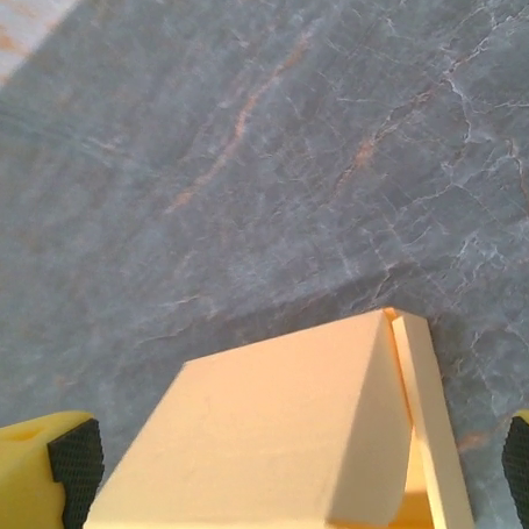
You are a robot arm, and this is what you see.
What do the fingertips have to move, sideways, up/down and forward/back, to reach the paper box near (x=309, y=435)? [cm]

0.3 centimetres right, 5.8 centimetres down and 5.3 centimetres forward in the hand's frame.

